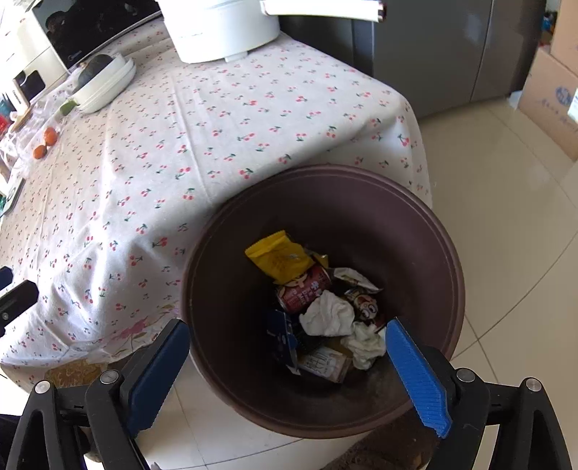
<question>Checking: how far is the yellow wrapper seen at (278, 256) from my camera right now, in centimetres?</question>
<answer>35.9 centimetres</answer>
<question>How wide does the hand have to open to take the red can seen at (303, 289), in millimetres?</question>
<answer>45 millimetres</answer>
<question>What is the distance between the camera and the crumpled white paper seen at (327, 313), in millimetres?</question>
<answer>396 millimetres</answer>
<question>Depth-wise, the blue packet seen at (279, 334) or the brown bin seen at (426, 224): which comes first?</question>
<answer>the brown bin</answer>
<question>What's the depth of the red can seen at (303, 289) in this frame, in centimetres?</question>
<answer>40.5 centimetres</answer>
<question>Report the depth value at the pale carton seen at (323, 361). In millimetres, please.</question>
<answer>382 millimetres</answer>
